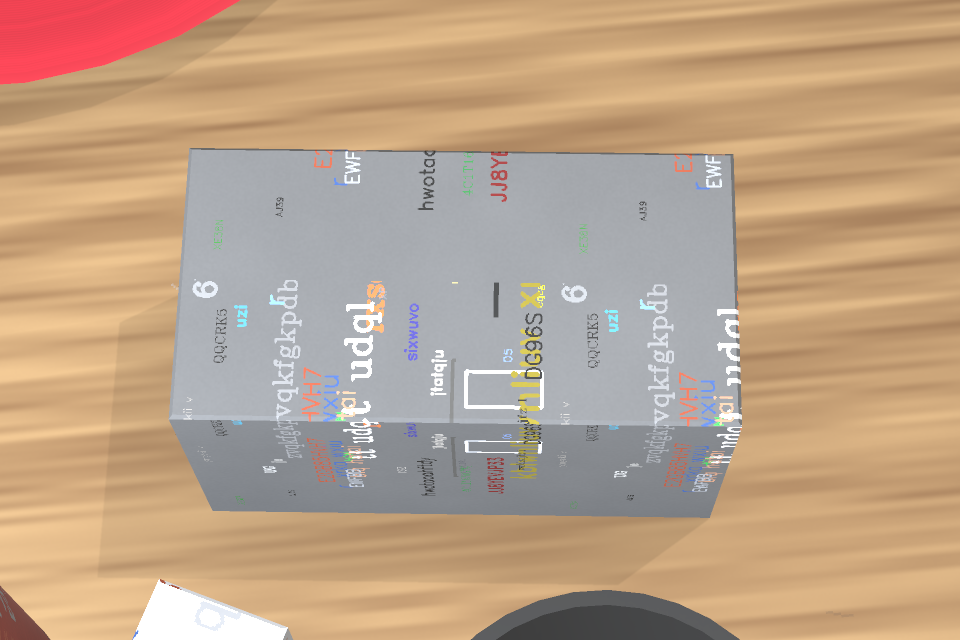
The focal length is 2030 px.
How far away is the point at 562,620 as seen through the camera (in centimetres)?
40.2

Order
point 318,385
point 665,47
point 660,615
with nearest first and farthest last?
point 660,615 → point 318,385 → point 665,47

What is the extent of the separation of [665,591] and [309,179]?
133 millimetres

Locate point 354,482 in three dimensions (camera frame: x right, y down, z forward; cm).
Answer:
(-2.9, 3.8, 47.3)

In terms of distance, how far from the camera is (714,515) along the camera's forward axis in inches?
19.56

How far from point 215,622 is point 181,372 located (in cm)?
5.4

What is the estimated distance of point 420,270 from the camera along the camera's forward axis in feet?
1.451

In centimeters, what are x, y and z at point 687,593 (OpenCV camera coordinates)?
(5.0, 6.6, 49.0)

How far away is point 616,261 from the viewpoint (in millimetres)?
443

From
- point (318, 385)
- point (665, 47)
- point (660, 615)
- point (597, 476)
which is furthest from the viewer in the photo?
point (665, 47)

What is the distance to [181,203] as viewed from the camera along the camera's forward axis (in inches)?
20.81

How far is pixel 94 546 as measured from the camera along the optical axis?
0.495m

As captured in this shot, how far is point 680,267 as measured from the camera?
442 millimetres

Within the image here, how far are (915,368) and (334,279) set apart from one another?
0.158 m

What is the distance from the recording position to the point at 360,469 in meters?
0.463

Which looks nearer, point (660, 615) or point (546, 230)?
point (660, 615)

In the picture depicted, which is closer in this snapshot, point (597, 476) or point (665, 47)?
point (597, 476)

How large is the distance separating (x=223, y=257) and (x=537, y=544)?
0.110 m

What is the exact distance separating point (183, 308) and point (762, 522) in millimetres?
154

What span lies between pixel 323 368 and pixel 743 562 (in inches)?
4.86

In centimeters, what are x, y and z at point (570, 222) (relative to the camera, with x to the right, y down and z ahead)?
(2.0, -2.1, 44.6)

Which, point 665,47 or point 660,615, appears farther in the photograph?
point 665,47

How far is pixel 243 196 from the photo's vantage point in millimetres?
449
